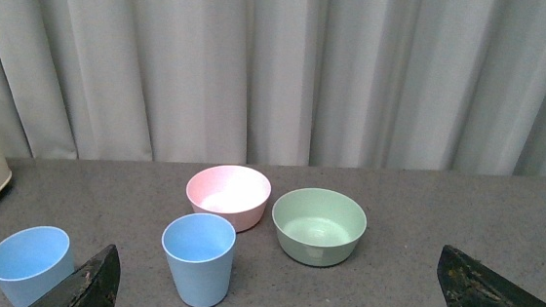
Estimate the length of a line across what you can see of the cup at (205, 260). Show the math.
Real span: about 6.5 cm
Opposite edges: (168, 260), (232, 260)
Span in pixels = 232 - 168 = 64 px
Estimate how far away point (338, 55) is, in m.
0.633
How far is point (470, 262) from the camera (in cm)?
8.9
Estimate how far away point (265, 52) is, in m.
0.624
